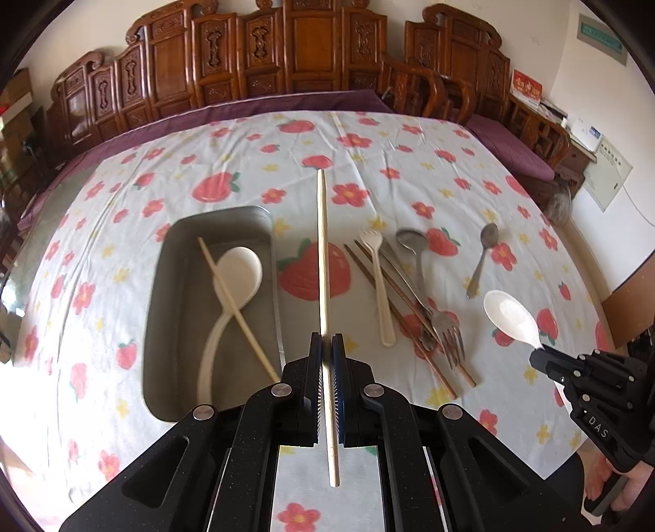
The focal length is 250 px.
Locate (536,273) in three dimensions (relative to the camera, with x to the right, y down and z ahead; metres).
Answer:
(0.323, -0.009, 0.290)

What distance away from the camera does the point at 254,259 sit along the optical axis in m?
0.242

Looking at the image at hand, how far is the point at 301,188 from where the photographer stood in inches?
13.83

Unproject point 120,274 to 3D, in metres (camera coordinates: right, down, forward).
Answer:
(-0.284, -0.005, 0.261)

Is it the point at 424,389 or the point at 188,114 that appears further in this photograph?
the point at 188,114

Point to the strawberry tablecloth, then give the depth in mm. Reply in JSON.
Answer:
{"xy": [409, 164], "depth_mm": 408}

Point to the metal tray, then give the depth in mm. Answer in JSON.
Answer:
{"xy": [164, 295], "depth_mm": 213}

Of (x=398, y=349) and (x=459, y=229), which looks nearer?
(x=398, y=349)

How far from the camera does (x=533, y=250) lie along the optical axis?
0.316 meters

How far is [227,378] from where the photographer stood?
0.208 meters

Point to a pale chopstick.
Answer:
[322, 254]

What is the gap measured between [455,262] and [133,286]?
1.360ft

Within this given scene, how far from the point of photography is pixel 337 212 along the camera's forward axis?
12.87 inches

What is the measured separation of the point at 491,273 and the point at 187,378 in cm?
37.6

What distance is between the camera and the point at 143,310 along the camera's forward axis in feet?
0.778

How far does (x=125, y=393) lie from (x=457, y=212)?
500mm

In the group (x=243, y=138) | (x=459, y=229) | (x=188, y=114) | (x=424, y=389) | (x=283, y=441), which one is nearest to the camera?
(x=283, y=441)

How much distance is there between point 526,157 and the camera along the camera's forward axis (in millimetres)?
736

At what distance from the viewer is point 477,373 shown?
0.215 meters

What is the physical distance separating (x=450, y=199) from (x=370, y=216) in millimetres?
155
